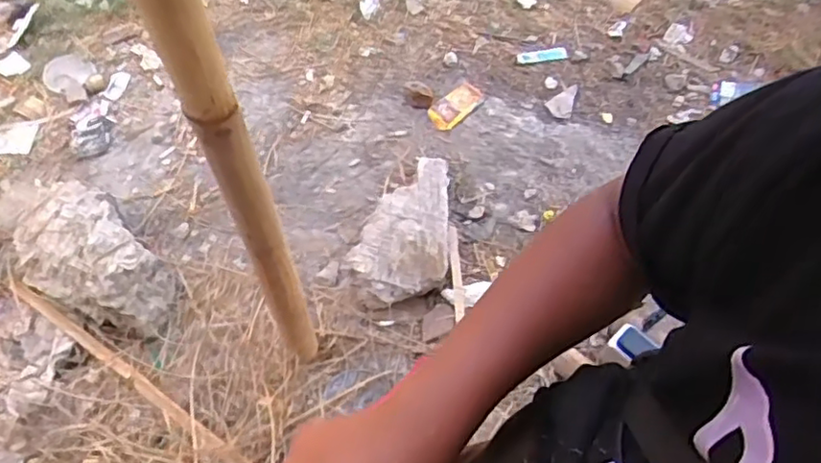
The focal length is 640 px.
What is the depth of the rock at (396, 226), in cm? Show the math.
Edges: (418, 157), (418, 295)
True size: about 21.1 cm
Apparent size = 295 - 157 = 138 px
Distance from the camera = focal length * true size / apparent size = 640 * 21.1 / 138 = 97.9 cm
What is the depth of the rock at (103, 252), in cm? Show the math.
Edges: (20, 221), (175, 311)
True size: about 27.1 cm
Apparent size = sqrt((175 - 20)^2 + (311 - 221)^2) = 179 px
Distance from the camera = focal length * true size / apparent size = 640 * 27.1 / 179 = 96.9 cm
